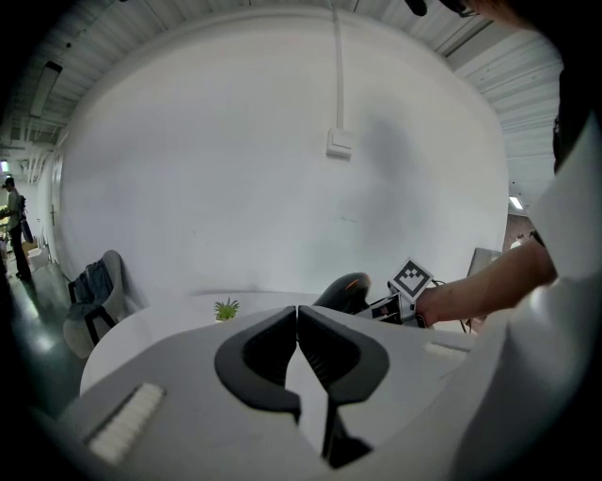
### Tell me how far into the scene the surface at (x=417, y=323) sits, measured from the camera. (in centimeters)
About 19.5 centimeters.

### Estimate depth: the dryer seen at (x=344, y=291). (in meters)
Maybe 0.296 meters.

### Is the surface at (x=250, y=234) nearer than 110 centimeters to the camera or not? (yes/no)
yes

